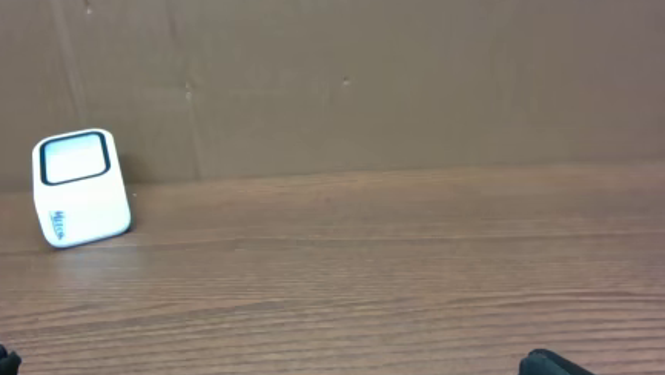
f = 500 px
In camera coordinates, the point at (601, 57) has a depth of 59 cm.
In camera coordinates, the point at (105, 371) has a depth of 34 cm.
In camera coordinates, the point at (622, 172) has a depth of 60 cm.
